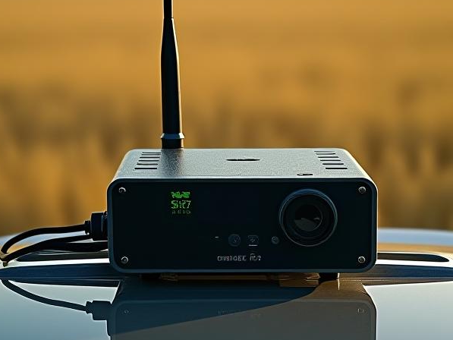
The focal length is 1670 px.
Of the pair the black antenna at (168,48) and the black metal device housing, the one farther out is the black antenna.
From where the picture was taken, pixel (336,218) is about 0.989 meters away.
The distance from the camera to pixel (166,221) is 0.996 meters.
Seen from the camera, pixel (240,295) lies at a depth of 0.982 meters.
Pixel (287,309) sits 0.954 meters from the camera.
